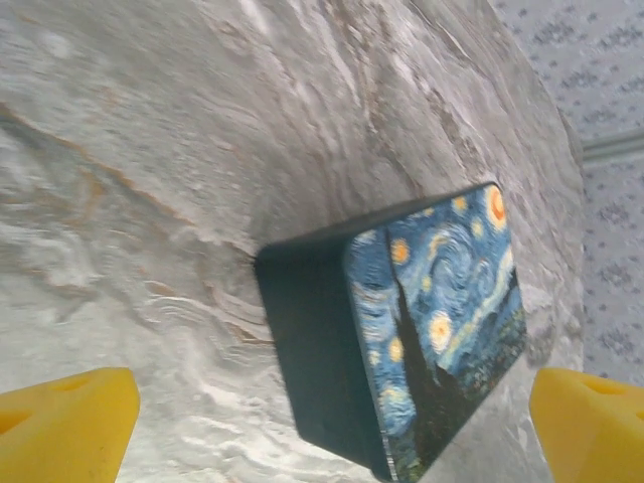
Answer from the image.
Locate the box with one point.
x=432, y=322
